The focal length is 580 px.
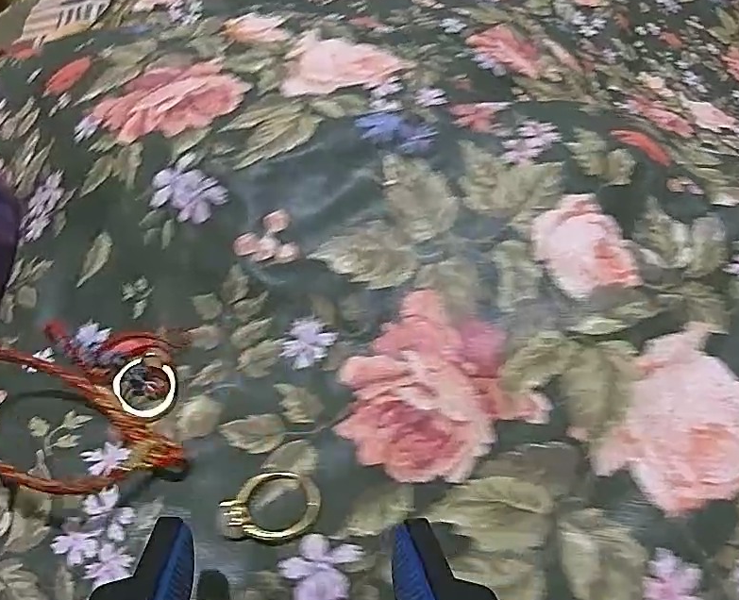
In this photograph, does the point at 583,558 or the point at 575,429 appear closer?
the point at 583,558

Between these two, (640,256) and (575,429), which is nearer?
(575,429)

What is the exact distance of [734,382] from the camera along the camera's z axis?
0.12 meters

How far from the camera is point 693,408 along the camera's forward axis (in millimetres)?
119

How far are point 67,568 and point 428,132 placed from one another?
0.563 ft

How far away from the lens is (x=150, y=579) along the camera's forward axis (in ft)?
0.26

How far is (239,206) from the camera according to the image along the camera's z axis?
18.1 cm

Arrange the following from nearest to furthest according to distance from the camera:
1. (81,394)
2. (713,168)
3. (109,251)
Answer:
(81,394), (109,251), (713,168)

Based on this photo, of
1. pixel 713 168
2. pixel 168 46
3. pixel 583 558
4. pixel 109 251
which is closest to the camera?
pixel 583 558

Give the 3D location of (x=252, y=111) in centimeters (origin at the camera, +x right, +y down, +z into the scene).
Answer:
(-4.1, -7.1, 20.8)

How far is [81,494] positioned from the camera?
0.14m

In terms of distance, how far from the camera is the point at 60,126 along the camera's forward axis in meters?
0.22

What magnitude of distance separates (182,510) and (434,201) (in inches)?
4.56

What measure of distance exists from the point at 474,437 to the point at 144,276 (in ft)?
0.37

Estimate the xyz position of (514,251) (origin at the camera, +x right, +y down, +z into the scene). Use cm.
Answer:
(4.3, -1.5, 16.9)

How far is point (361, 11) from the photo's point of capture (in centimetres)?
33.7

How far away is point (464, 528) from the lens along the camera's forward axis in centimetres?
12.0

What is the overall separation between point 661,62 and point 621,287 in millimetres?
438

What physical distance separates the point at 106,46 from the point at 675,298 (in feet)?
0.92

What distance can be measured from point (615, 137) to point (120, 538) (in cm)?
20.5

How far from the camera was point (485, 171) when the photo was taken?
0.596ft

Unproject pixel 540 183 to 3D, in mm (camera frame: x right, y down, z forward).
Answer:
(54, -38, 177)

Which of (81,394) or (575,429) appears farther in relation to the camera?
(81,394)
